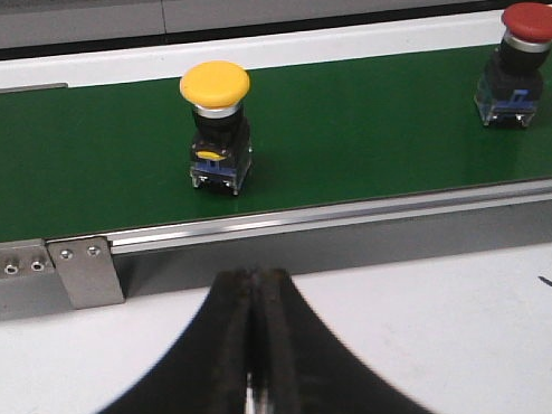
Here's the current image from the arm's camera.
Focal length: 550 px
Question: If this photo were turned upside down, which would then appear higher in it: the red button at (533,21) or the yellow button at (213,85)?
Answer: The yellow button

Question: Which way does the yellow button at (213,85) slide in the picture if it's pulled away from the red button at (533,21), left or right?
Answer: Left

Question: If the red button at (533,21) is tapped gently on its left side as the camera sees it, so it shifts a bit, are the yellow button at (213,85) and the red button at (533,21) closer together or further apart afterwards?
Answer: Further apart

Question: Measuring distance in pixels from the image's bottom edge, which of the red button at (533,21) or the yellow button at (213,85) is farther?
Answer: The red button

